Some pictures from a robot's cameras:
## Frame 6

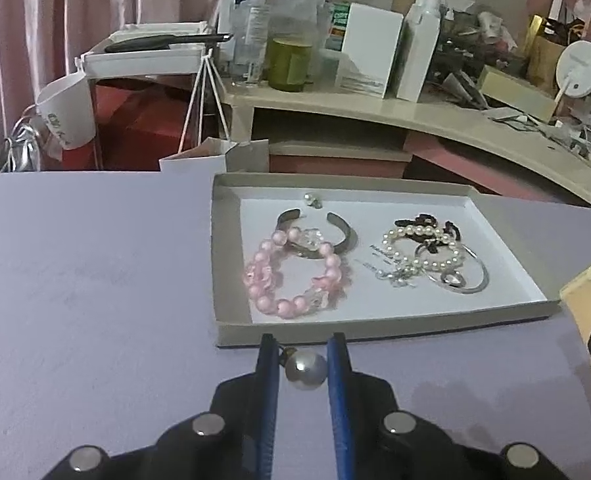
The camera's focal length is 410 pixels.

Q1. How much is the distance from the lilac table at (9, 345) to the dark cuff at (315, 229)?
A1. 26.3 cm

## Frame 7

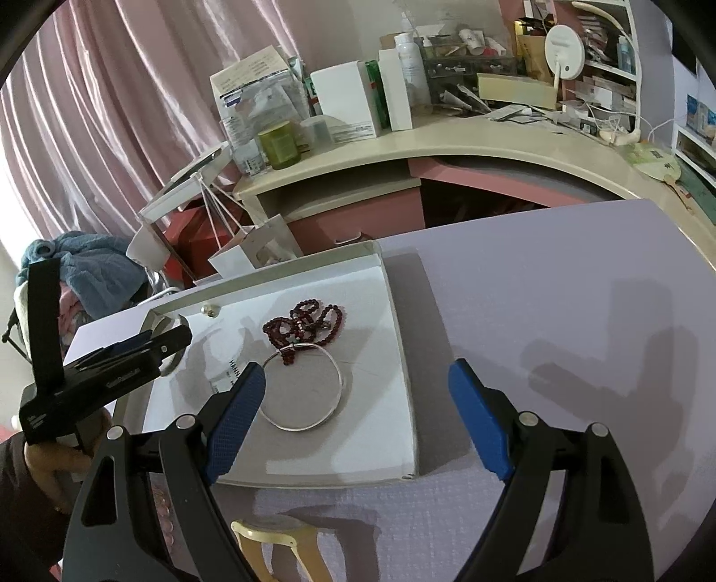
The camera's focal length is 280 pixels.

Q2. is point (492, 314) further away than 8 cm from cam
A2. yes

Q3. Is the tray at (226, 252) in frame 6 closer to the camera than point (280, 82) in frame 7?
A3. yes

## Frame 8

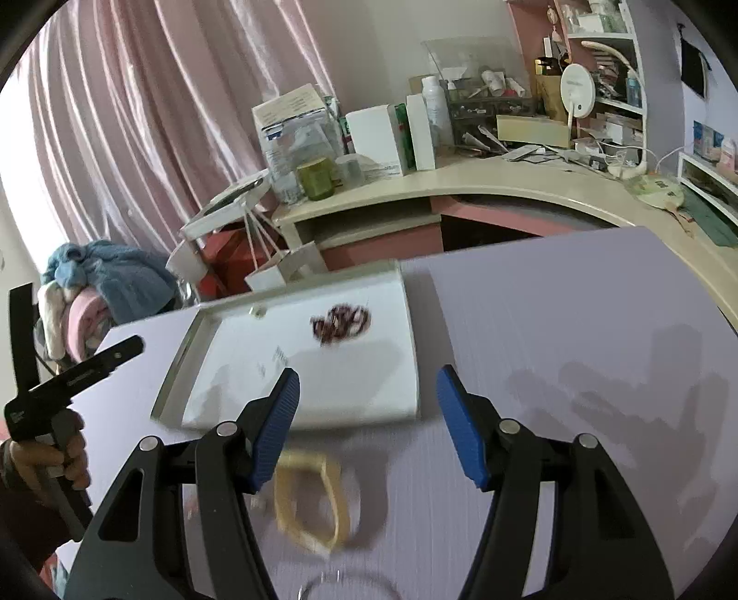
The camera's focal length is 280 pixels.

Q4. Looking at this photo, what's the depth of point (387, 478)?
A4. 17.6 cm

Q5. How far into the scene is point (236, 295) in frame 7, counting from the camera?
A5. 27.2 cm

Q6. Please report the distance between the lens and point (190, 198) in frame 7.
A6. 49.4 cm

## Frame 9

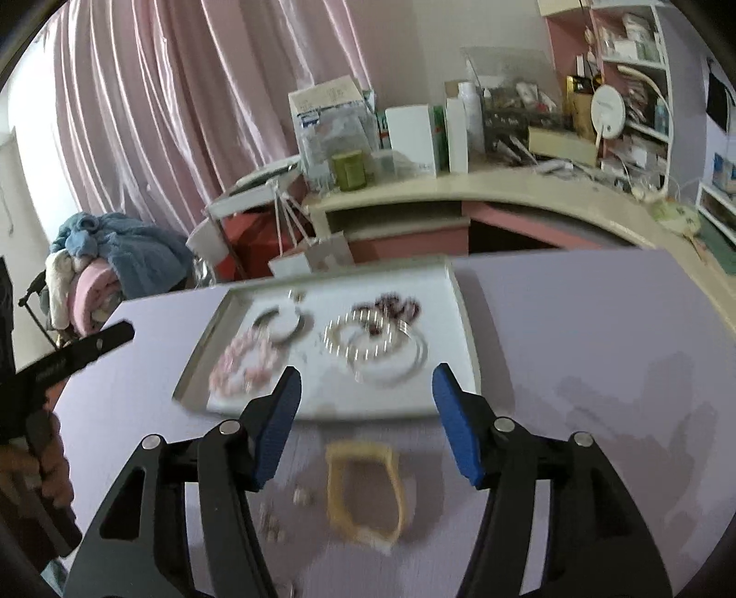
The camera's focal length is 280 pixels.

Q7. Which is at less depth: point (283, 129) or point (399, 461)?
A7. point (399, 461)

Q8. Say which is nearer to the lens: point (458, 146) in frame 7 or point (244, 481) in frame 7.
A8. point (244, 481) in frame 7

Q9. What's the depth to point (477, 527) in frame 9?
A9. 13.2 cm

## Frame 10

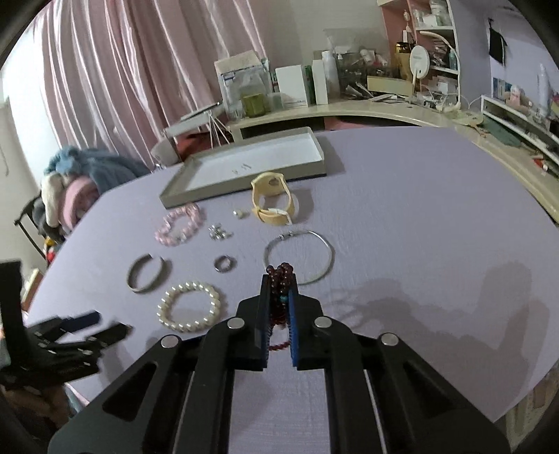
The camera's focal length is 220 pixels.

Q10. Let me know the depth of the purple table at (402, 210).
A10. 23.7 cm

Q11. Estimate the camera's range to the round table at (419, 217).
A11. 22.2 cm

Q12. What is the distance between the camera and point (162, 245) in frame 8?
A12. 101.3 cm

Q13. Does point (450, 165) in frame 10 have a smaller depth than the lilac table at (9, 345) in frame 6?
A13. no

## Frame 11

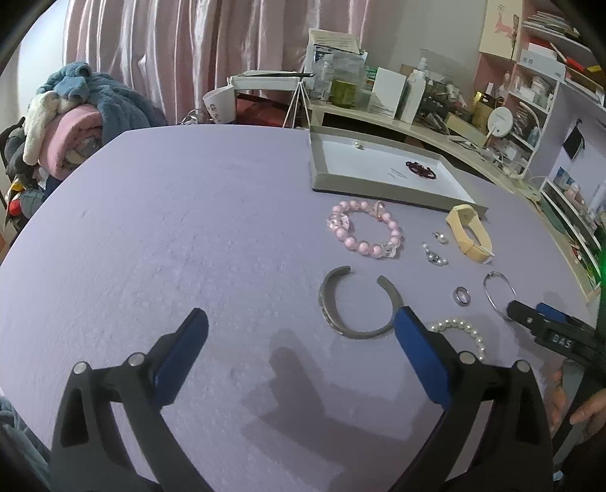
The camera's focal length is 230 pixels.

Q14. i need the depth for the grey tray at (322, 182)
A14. 27.0 cm

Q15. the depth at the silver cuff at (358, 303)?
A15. 18.1 cm

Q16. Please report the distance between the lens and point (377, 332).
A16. 16.1 cm

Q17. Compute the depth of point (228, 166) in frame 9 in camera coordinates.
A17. 88.8 cm

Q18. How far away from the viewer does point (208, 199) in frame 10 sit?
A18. 35.0 cm

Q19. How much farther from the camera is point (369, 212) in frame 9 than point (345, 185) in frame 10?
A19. 42.7 cm

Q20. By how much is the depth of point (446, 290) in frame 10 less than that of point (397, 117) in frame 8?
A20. 43.7 cm

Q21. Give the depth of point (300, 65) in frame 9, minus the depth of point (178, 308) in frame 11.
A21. 54.6 cm

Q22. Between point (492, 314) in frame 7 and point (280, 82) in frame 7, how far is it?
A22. 61.4 cm

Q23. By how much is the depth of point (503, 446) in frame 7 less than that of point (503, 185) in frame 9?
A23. 50.1 cm

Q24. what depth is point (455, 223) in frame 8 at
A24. 68.9 cm

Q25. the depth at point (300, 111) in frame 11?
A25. 64.8 cm

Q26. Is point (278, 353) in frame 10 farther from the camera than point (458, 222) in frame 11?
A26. no

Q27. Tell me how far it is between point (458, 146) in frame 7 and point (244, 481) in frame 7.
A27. 56.0 cm

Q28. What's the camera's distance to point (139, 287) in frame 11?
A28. 16.0 cm

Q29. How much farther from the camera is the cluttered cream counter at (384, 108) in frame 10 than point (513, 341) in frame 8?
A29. 40.7 cm

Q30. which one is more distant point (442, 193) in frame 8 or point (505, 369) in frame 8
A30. point (442, 193) in frame 8

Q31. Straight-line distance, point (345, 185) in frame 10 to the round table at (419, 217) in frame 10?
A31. 11.7 cm

